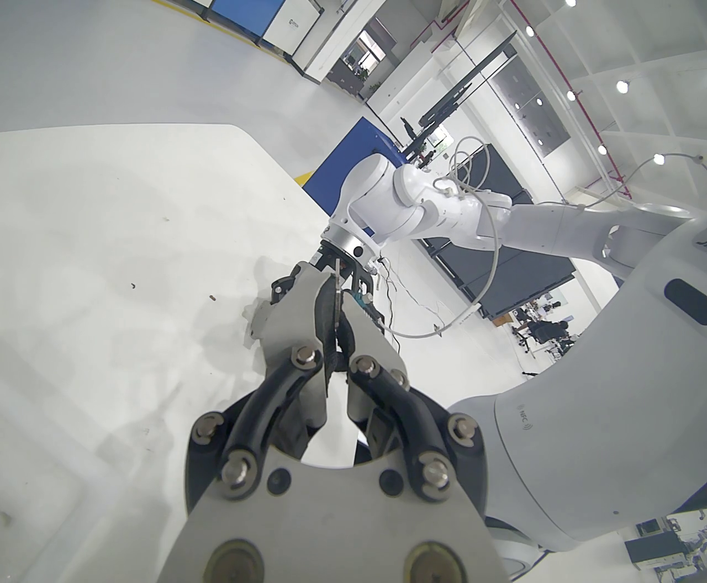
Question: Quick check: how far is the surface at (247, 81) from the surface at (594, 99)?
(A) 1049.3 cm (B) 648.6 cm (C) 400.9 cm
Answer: B

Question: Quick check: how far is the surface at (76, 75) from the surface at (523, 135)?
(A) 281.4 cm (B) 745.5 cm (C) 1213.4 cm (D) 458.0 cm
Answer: B

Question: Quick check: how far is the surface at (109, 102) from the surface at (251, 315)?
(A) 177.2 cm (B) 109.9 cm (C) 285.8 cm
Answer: A

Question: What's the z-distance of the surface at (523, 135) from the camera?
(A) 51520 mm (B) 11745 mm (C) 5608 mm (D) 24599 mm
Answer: C

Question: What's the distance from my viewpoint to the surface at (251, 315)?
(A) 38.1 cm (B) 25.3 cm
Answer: A

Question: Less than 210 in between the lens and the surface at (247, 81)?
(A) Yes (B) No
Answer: A

